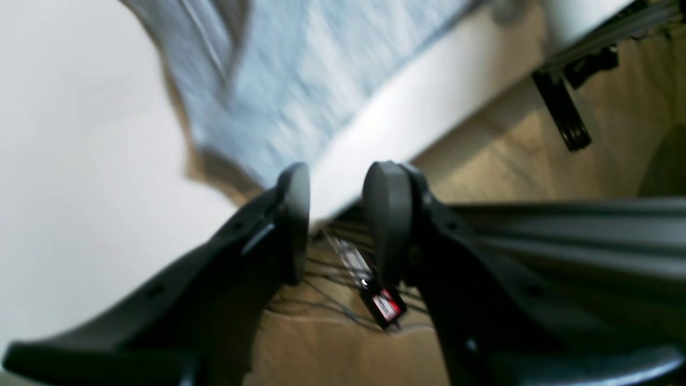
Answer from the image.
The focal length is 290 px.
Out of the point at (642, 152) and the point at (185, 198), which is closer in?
The point at (185, 198).
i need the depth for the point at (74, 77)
120 millimeters.
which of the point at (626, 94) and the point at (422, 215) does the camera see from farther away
The point at (626, 94).
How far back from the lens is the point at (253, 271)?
82 millimeters.
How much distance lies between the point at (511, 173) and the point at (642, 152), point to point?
853 millimeters.
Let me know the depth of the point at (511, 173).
1187 millimeters.
